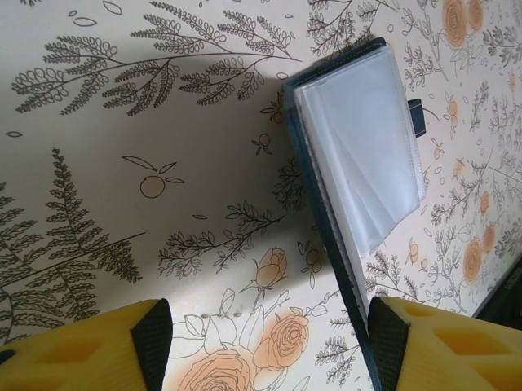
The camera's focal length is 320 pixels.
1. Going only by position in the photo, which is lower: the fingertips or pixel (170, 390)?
Pixel (170, 390).
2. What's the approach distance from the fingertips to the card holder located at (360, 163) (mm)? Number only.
84
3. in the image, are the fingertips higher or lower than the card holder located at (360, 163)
Lower.
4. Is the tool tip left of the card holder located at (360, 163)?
Yes.
